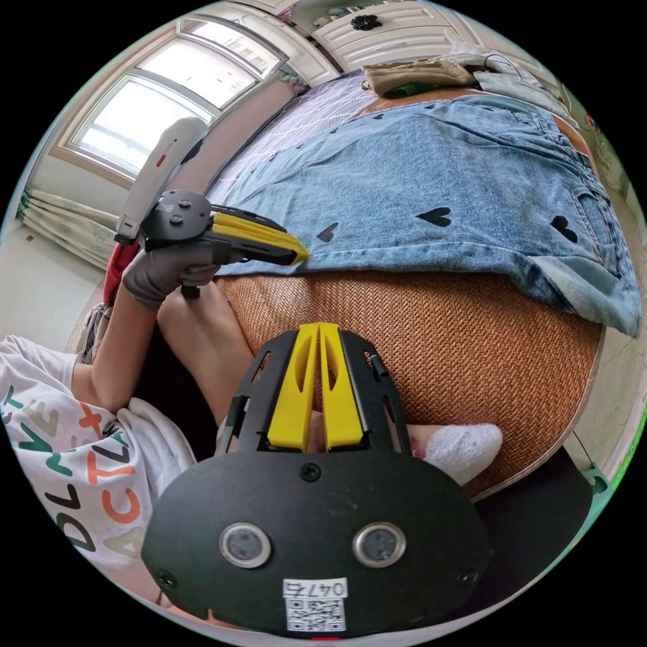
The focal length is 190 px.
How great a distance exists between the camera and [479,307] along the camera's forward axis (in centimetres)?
14.2

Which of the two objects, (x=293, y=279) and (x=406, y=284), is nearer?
(x=406, y=284)

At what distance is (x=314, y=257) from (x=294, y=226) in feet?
0.37

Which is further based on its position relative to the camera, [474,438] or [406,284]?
[406,284]

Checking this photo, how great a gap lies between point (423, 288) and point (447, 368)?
3.23 inches

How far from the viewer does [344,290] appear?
0.757 ft

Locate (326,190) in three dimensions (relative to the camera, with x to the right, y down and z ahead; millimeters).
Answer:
(-1, -262, 305)

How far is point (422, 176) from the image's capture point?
18.5 centimetres

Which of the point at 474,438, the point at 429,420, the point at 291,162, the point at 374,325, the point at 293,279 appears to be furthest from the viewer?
the point at 291,162

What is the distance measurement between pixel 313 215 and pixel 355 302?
7.89 inches

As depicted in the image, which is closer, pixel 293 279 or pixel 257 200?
pixel 293 279

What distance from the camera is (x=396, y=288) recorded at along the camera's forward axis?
19.4 cm

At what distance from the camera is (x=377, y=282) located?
20.7 centimetres

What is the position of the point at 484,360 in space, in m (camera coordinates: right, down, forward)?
(0.133, 0.026, 0.129)

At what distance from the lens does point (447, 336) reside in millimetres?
151

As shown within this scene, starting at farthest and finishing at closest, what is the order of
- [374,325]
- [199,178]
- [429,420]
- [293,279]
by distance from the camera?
1. [199,178]
2. [293,279]
3. [374,325]
4. [429,420]

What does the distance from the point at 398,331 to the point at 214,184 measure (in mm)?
1998

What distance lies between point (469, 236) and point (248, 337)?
1.109 feet

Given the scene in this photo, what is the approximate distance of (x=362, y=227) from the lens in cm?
23.2

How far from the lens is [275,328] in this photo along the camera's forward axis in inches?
11.02

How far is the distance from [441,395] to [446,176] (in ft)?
0.83

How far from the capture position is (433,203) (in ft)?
0.57

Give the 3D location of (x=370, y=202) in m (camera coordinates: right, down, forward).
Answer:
(0.062, -0.183, 0.235)
